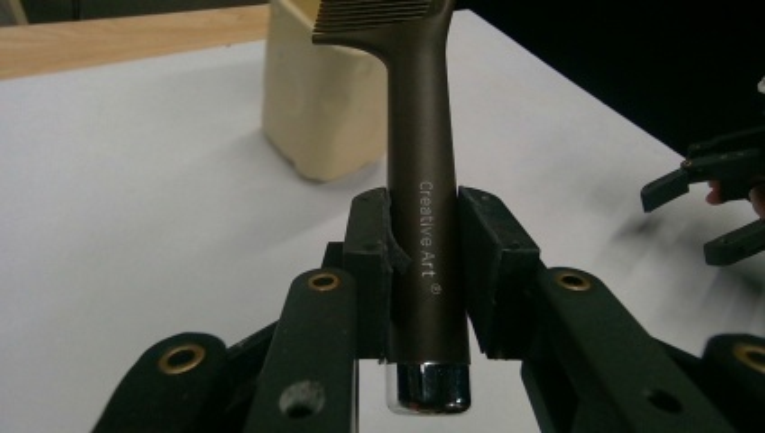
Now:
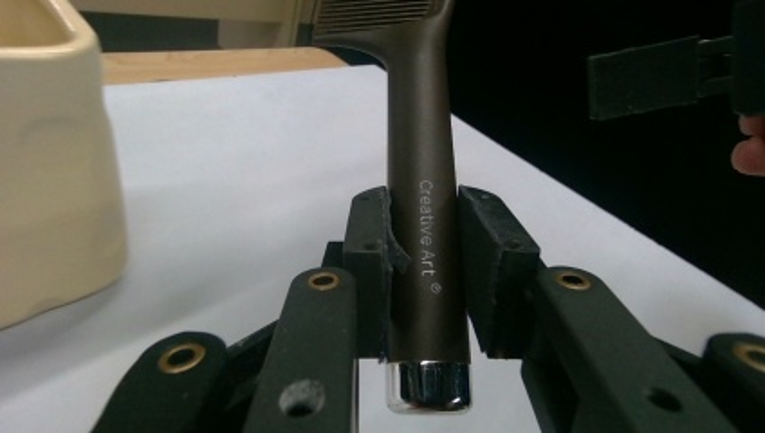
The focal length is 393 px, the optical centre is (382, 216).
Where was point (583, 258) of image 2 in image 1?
[634, 168]
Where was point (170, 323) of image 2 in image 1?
hidden
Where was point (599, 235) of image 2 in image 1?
[647, 154]
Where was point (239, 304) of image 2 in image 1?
hidden
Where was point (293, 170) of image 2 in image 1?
hidden
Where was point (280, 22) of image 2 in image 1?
out of view
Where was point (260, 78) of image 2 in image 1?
hidden
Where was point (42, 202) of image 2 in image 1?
hidden
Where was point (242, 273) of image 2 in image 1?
hidden
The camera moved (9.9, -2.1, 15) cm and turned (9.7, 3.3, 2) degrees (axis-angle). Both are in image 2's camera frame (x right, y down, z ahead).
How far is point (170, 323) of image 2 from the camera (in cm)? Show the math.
In image 1: hidden, so can't triangulate
Depth by eye: about 17.2 cm
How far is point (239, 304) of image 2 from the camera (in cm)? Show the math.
In image 1: hidden, so can't triangulate
Depth by eye: about 19.0 cm
